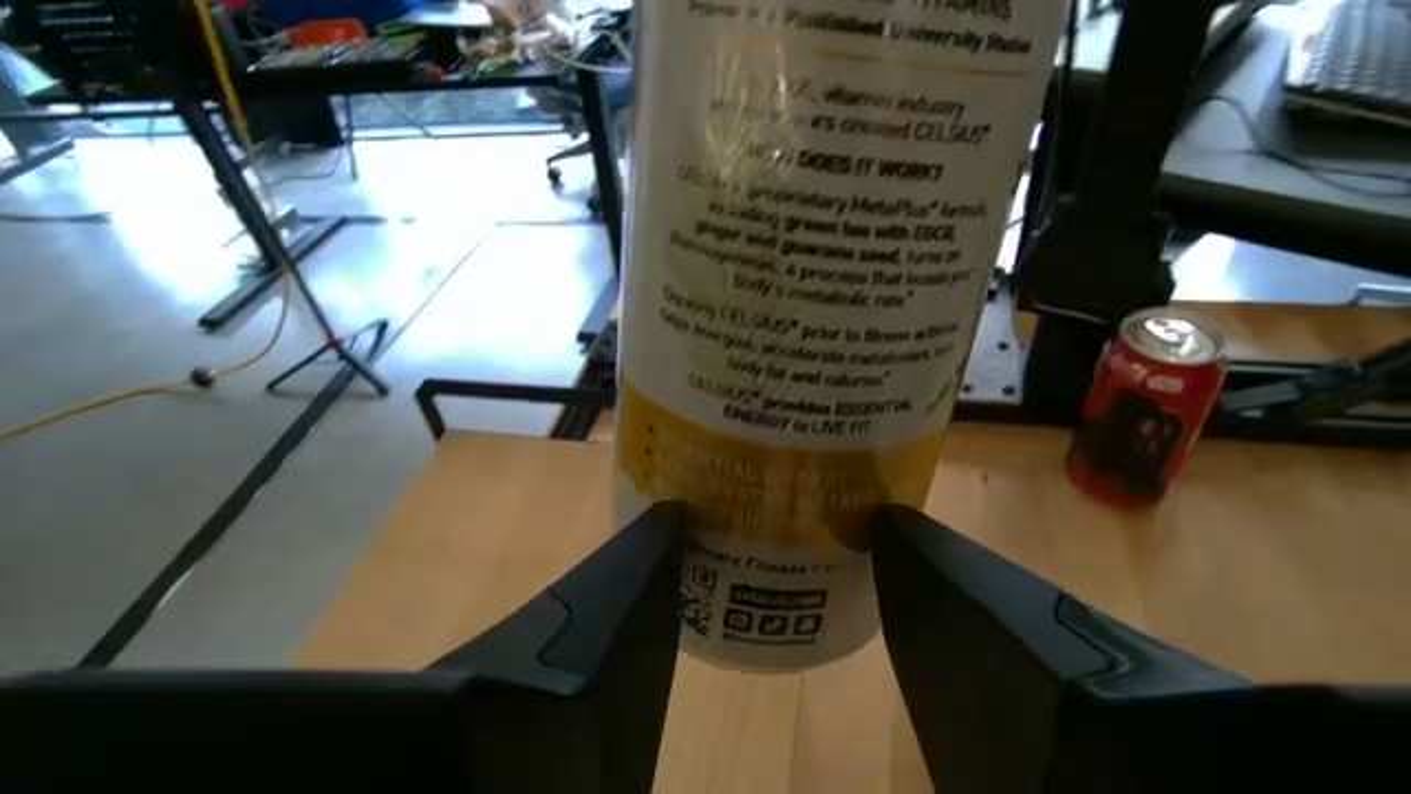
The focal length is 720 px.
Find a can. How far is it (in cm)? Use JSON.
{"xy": [1158, 376], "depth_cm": 39.6}
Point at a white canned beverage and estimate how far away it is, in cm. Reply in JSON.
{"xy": [841, 111], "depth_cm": 8.1}
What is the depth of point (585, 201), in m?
2.812
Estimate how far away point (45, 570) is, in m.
1.603
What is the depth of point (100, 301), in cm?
256.1
